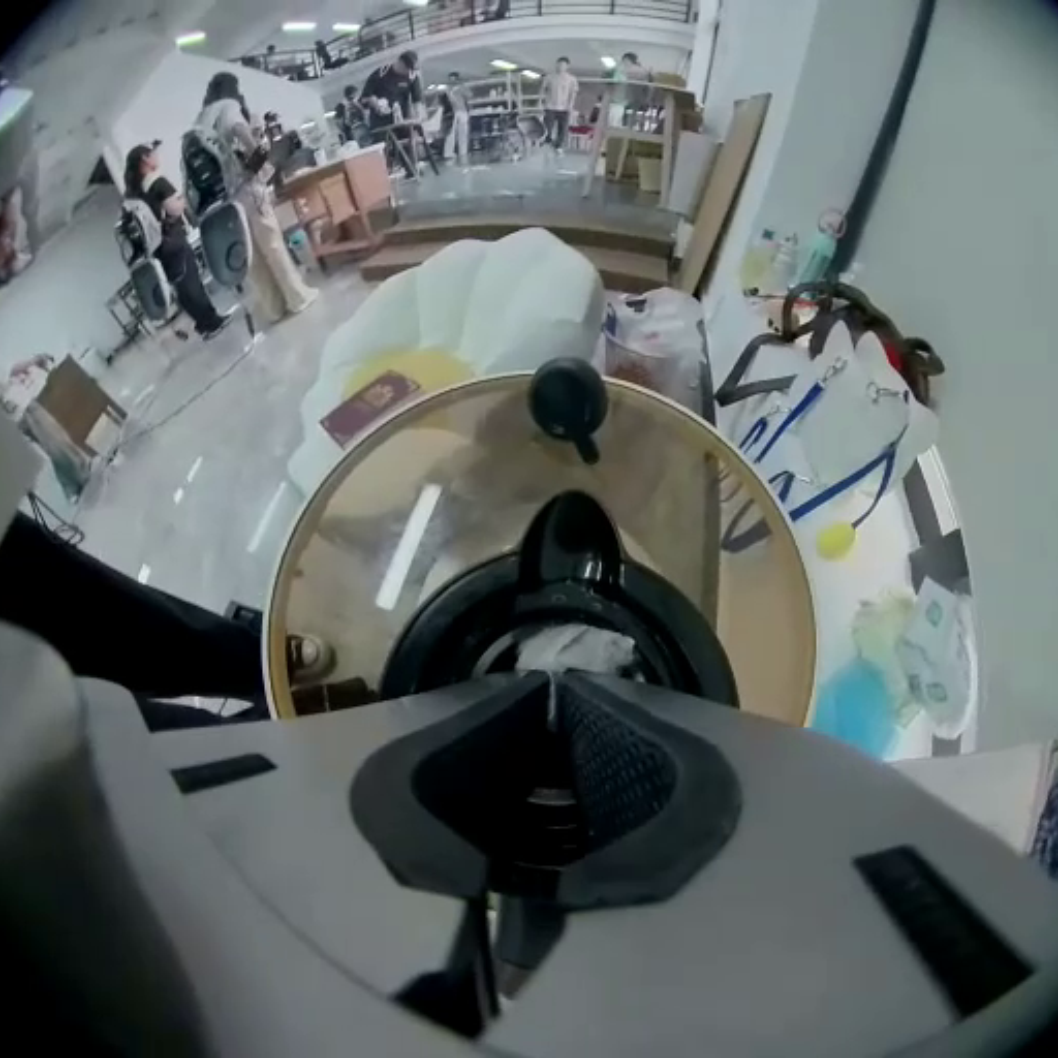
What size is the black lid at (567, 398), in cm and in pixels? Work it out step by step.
Real size ~ 9.0 cm
Edges: (560, 438), (576, 357)
Size in the image = sqrt((576 - 560)**2 + (438 - 357)**2) = 83 px
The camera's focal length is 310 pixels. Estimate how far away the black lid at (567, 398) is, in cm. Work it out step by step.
Distance = focal length * real size / size in the image = 310 * 9.0 / 83 = 33.6 cm
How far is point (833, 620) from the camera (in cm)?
32.1
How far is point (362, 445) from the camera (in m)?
0.366
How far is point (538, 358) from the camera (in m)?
0.549
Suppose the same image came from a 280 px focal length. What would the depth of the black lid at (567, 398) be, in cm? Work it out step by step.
Distance = focal length * real size / size in the image = 280 * 9.0 / 83 = 30.4 cm
